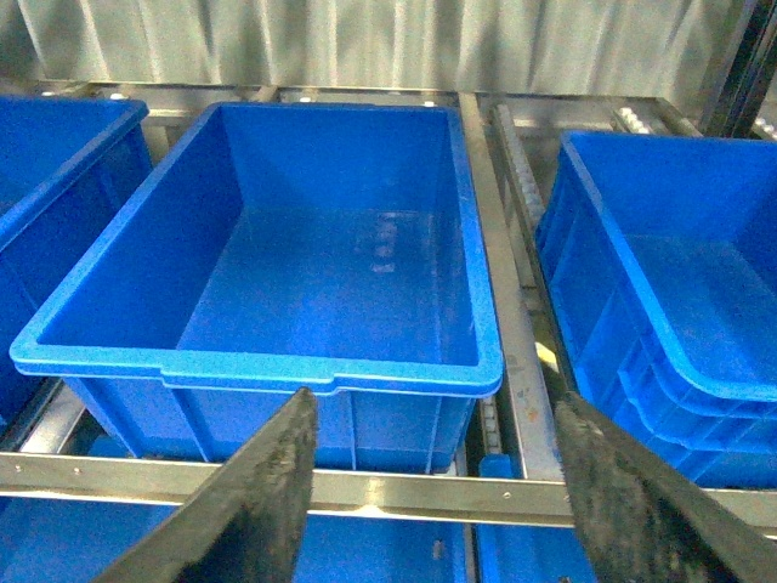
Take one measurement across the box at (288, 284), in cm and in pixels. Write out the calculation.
Physical size ≈ 34.2 cm
Edge pixels: (66, 276), (492, 293)
Size in pixels = √((492 - 66)² + (293 - 276)²) = 426 px
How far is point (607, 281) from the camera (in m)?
0.463
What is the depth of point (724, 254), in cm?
72.4
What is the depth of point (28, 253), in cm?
47.4
